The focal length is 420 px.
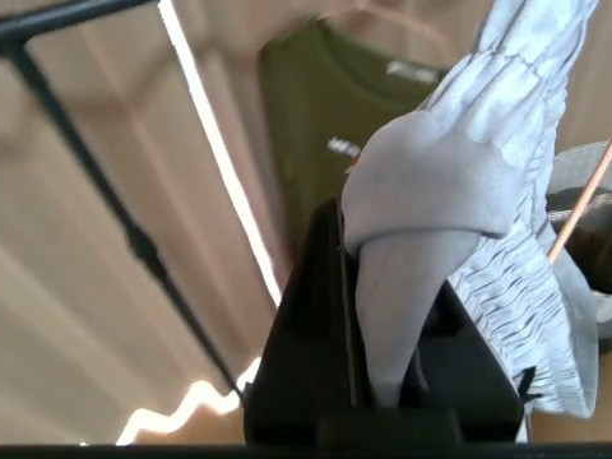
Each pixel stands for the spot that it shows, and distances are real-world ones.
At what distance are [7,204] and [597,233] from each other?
152.5cm

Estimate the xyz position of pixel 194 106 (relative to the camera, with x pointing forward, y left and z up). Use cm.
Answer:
(66.9, 18.0, 19.9)

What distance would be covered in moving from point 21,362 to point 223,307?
43.5 cm

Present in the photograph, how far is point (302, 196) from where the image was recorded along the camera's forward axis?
31.80 inches

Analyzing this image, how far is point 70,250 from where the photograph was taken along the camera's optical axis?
77.5cm

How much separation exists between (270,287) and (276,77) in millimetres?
538

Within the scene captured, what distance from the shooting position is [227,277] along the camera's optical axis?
97.3 centimetres

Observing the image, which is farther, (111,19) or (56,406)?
(56,406)

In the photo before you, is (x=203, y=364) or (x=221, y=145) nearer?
(x=221, y=145)

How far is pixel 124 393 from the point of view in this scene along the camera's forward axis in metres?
1.071

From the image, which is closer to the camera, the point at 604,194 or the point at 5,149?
the point at 5,149

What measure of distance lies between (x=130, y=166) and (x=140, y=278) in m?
0.280

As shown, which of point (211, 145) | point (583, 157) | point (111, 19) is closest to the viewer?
point (111, 19)

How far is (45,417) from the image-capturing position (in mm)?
1003

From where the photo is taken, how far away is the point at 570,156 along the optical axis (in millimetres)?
1086

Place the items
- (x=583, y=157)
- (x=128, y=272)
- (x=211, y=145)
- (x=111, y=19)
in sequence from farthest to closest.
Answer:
(x=583, y=157) > (x=128, y=272) > (x=211, y=145) > (x=111, y=19)

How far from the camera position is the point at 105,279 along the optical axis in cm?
85.1

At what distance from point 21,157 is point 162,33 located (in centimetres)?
29.7

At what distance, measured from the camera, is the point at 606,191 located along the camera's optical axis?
118.3cm

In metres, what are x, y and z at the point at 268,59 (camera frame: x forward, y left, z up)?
(0.655, 0.060, 0.271)

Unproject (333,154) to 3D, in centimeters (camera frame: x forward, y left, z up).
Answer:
(71.4, -4.7, 13.0)

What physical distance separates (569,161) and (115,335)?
1.238 metres

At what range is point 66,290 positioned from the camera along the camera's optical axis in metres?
0.802
